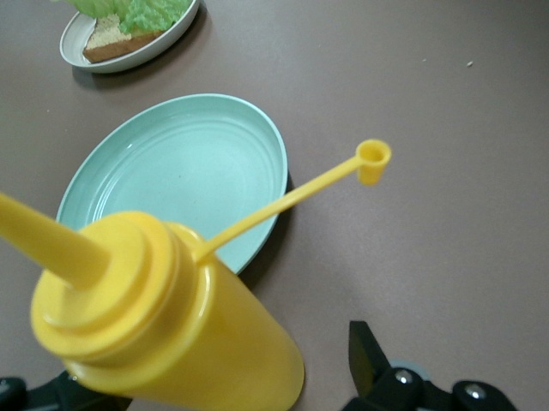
In camera coordinates, the bottle at column 171, row 325 has a depth of 8.0 centimeters.
From the viewpoint of this photo, point column 346, row 74 is 30.2 centimeters away.
The distance from the bottle at column 171, row 325 to point column 75, row 130 is 37.4 centimeters.
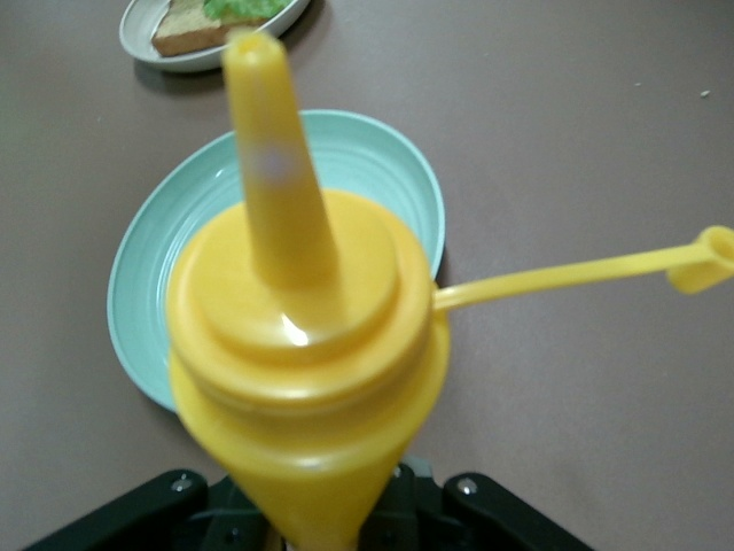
In camera coordinates, the yellow squeeze bottle at column 302, row 380 has a depth of 6.8 centimeters.
From the viewpoint of this photo, point column 26, row 269 is 32.5 centimeters away.
The distance from the yellow squeeze bottle at column 302, row 380 to point column 26, row 269 is 35.4 centimeters.
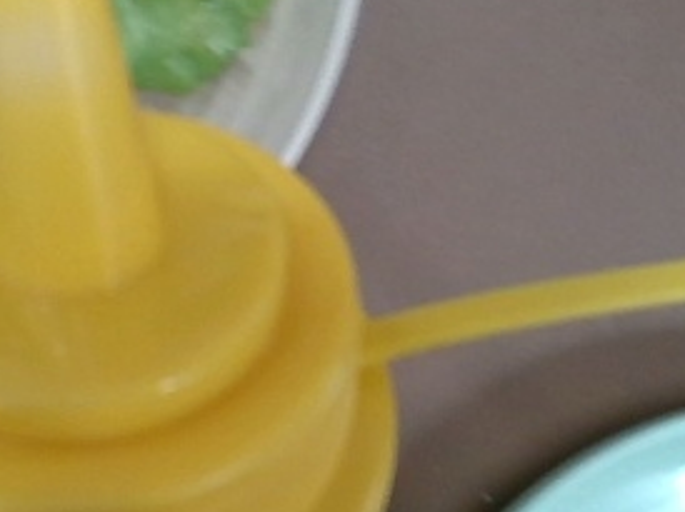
In camera coordinates, the yellow squeeze bottle at column 96, row 478 has a depth of 6.8 centimeters.
From the viewpoint of this photo, point column 663, row 335 is 27.6 centimeters away.
The distance from the yellow squeeze bottle at column 96, row 478 to point column 663, row 335 is 23.3 centimeters.
